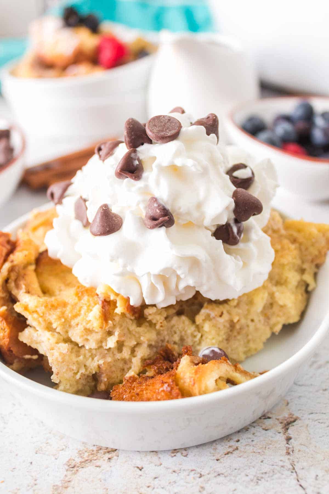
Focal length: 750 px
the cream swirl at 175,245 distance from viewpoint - 23.8 cm.
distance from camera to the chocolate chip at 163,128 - 24.3 cm.
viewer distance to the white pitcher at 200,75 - 38.4 cm.
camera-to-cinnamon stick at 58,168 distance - 37.4 cm.
